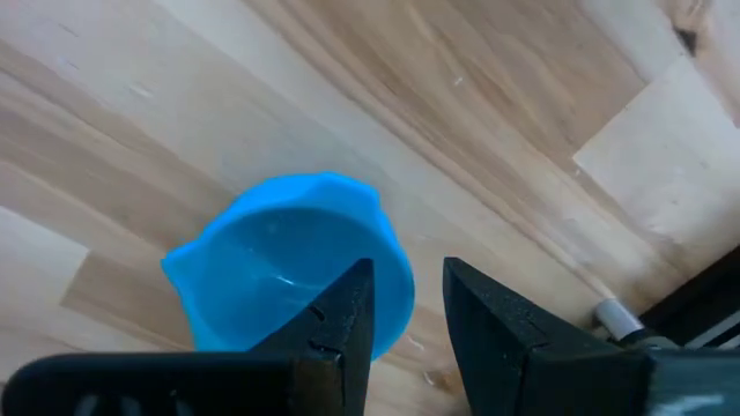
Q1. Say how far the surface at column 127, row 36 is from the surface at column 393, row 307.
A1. Approximately 111 millimeters.

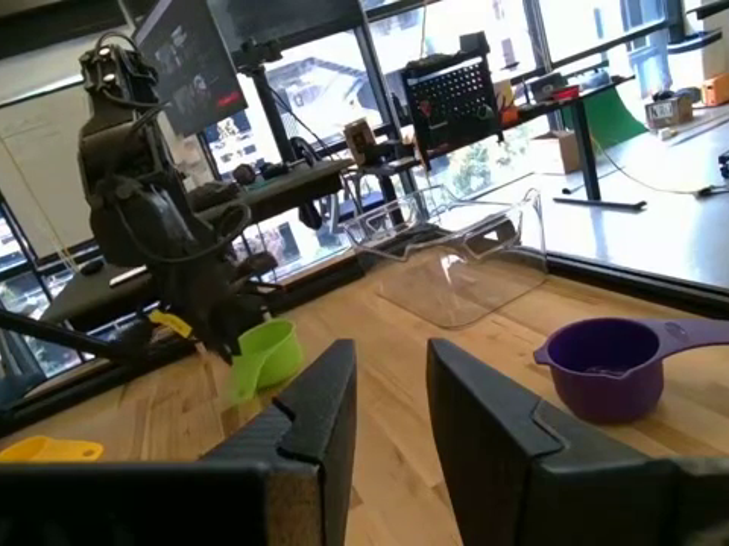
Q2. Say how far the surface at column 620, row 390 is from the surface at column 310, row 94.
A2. Approximately 3485 millimeters.

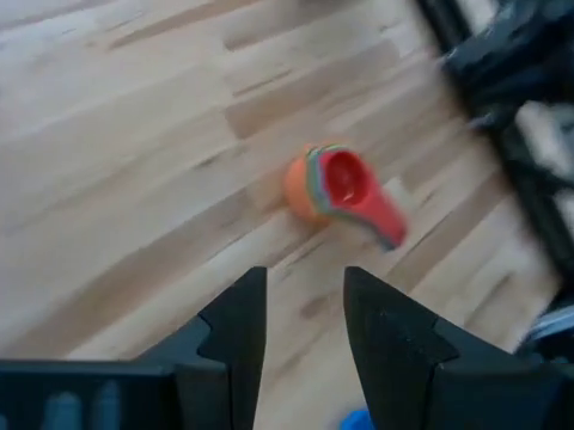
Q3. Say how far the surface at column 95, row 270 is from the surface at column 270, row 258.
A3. Approximately 170 millimeters.

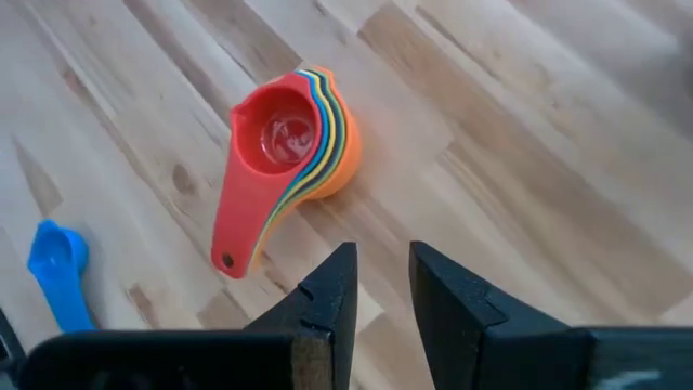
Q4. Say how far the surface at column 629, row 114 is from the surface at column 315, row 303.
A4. Approximately 261 millimeters.

